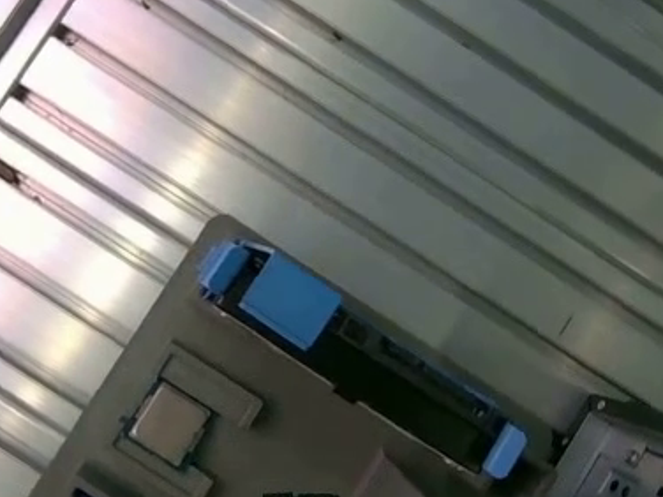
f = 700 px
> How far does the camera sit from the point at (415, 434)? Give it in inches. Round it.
9 inches
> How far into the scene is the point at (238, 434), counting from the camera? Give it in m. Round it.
0.36 meters
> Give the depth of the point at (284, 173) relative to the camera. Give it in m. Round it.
0.38 meters
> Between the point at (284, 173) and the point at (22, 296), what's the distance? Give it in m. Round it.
0.16 meters
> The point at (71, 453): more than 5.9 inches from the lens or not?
yes
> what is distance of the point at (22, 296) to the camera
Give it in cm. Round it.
36 centimeters
